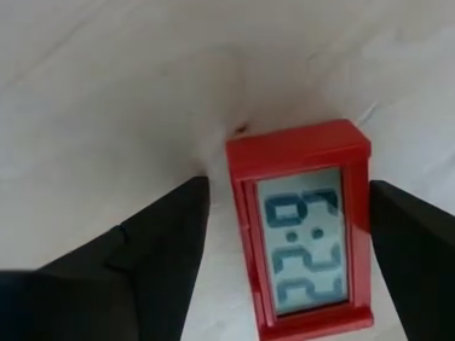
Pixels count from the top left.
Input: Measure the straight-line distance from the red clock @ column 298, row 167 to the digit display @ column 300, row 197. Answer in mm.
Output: 11 mm
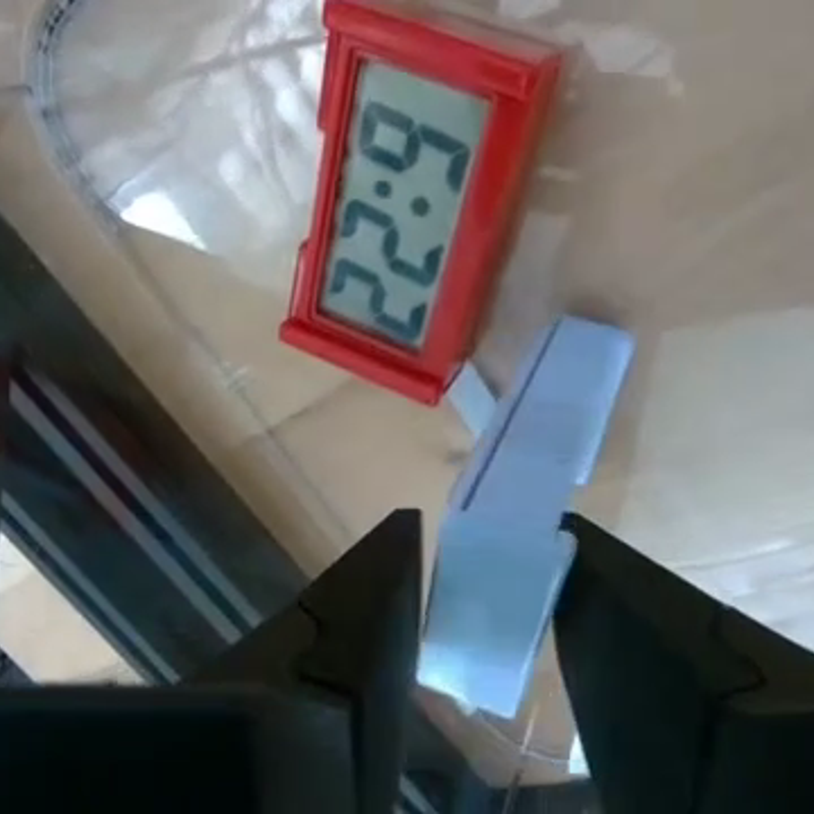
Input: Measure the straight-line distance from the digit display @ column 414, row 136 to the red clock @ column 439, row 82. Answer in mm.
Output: 9 mm
